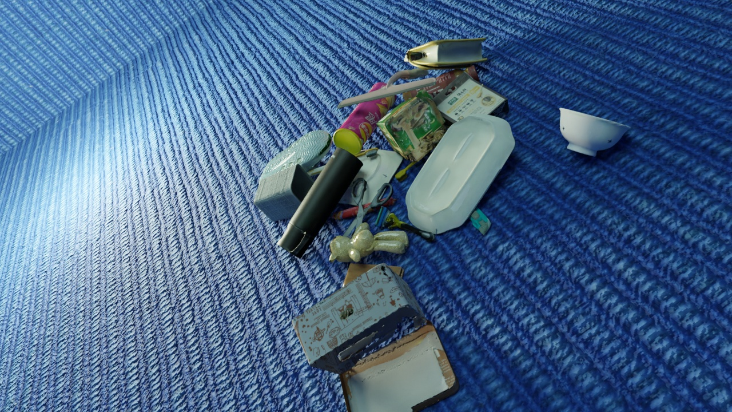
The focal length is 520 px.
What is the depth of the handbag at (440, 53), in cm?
124.7
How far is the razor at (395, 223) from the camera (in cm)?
101.1
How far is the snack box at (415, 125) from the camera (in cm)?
112.3
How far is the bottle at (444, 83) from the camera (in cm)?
121.8
